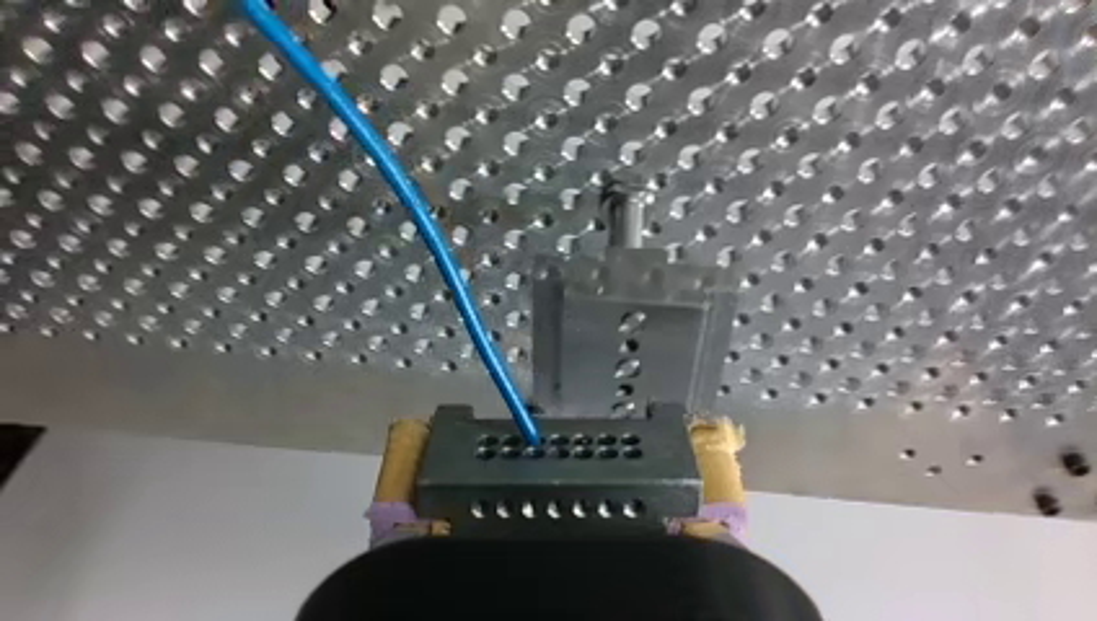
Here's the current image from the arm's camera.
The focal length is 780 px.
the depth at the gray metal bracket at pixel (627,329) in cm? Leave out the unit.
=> 17.1
